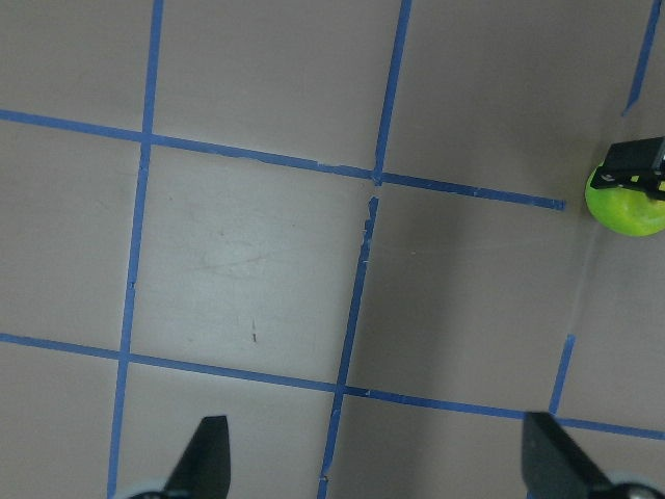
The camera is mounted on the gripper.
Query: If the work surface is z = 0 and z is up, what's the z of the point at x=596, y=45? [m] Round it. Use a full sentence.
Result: Measured up from the work surface, the point at x=596, y=45 is at 0.00 m.
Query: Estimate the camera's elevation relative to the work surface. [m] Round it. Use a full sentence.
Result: The lens's height over the work surface is 0.50 m.
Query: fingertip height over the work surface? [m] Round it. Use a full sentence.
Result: The fingertips are 0.35 m off the work surface.
